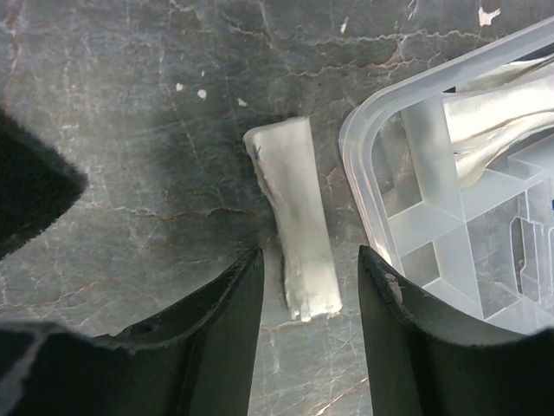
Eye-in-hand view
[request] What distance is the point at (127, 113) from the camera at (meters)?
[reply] 0.126 m
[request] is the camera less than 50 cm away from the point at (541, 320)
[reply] yes
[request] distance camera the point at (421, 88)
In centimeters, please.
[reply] 14.7 cm
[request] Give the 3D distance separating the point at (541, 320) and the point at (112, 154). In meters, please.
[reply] 0.250 m
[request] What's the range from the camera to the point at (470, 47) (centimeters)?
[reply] 14.6 cm
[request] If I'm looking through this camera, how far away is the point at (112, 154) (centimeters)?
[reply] 12.8 cm
